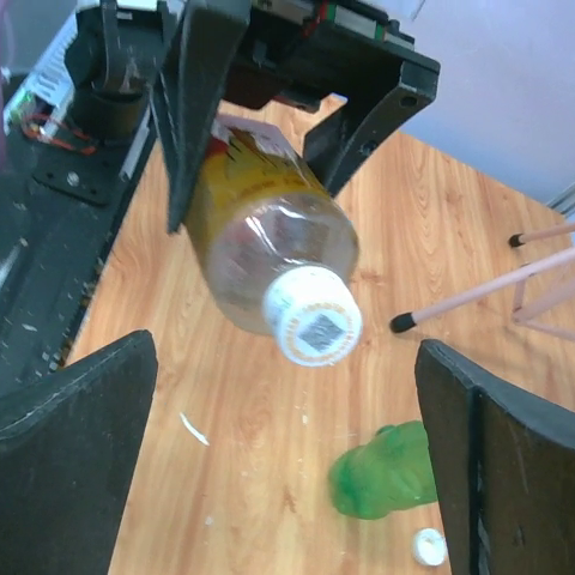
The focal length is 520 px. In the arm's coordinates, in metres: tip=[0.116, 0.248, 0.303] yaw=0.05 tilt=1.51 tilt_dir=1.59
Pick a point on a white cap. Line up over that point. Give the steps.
White cap: at (308, 308)
Spot straight below the gripper: (102, 523)
Gap right in the picture ≈ 0.011 m
Gap up in the picture ≈ 0.019 m
Picture right, in the arm's axes = (cos(yaw), sin(yaw)) = (cos(0.05), sin(0.05)) = (0.999, 0.050)
Picture up, in the arm's axes = (-sin(yaw), cos(yaw)) = (-0.050, 0.999)
Move = gap right × picture right + gap up × picture up = 0.011 × (0.999, 0.050) + 0.019 × (-0.050, 0.999) = (0.010, 0.020) m
New position = tip + move = (0.116, 0.248) + (0.010, 0.020) = (0.126, 0.268) m
Length of the move = √(0.010² + 0.020²) = 0.022 m
Lined up before moving (within 0.02 m)? 0.022 ≥ 0.02, so no
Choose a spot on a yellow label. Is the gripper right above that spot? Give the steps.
Yellow label: at (255, 170)
Spot straight below the gripper: (102, 523)
Gap right in the picture ≈ -0.005 m (measured in the arm's xy plane; from this camera angle, the point appears right of the landing spot)
Gap up in the picture ≈ 0.096 m
Picture right, in the arm's axes = (cos(yaw), sin(yaw)) = (cos(0.05), sin(0.05)) = (0.999, 0.050)
Picture up, in the arm's axes = (-sin(yaw), cos(yaw)) = (-0.050, 0.999)
Move = gap right × picture right + gap up × picture up = -0.005 × (0.999, 0.050) + 0.096 × (-0.050, 0.999) = (-0.010, 0.096) m
New position = tip + move = (0.116, 0.248) + (-0.010, 0.096) = (0.106, 0.344) m
Length of the move = √((-0.010)² + 0.096²) = 0.097 m
Lined up (within 0.02 m)? 0.097 ≥ 0.02, so no
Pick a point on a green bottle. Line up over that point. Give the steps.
Green bottle: at (382, 472)
Spot straight below the gripper: (102, 523)
Gap right in the picture ≈ 0.178 m
Gap up in the picture ≈ 0.037 m
Picture right, in the arm's axes = (cos(yaw), sin(yaw)) = (cos(0.05), sin(0.05)) = (0.999, 0.050)
Picture up, in the arm's axes = (-sin(yaw), cos(yaw)) = (-0.050, 0.999)
Move = gap right × picture right + gap up × picture up = 0.178 × (0.999, 0.050) + 0.037 × (-0.050, 0.999) = (0.176, 0.046) m
New position = tip + move = (0.116, 0.248) + (0.176, 0.046) = (0.292, 0.294) m
Length of the move = √(0.176² + 0.046²) = 0.182 m
Lined up before moving (within 0.02 m)? 0.182 ≥ 0.02, so no
